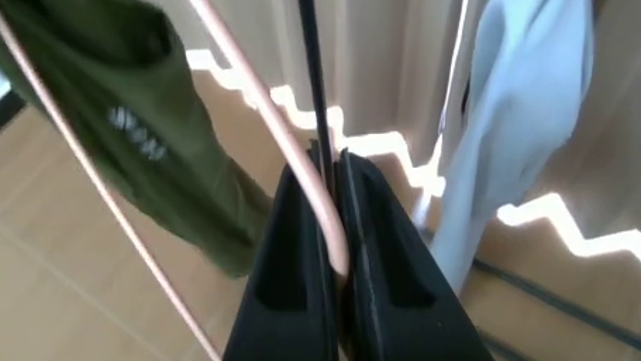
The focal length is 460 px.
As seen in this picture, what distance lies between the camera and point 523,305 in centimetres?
97.3

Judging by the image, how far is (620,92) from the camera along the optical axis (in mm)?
698

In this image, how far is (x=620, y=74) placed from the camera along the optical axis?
0.672m

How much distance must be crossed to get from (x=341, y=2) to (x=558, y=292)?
737 mm

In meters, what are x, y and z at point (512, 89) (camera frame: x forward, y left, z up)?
(0.271, -0.111, 0.053)

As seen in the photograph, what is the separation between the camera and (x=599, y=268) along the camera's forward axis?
3.240 feet

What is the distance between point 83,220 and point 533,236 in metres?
1.132

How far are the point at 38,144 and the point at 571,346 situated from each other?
148.8cm

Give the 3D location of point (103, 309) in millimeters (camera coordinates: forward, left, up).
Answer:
(1107, 542, -321)

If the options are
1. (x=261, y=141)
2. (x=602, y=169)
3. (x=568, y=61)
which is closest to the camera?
(x=568, y=61)

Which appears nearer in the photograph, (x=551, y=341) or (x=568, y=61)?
(x=568, y=61)

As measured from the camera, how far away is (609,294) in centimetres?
96.5

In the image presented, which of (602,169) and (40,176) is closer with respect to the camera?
(602,169)

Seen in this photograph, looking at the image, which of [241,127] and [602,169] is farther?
[241,127]

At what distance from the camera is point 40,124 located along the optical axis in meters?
1.386

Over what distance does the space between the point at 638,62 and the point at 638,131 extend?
14.5 centimetres

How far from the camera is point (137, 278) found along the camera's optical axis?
112.9cm

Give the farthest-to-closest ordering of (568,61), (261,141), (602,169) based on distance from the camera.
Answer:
1. (261,141)
2. (602,169)
3. (568,61)

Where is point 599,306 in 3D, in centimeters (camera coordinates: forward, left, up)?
(95.6, -56.9, -25.8)

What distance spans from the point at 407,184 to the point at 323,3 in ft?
1.693

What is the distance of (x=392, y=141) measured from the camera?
113.7cm

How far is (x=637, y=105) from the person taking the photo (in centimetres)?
70.3

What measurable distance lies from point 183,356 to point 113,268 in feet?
0.992
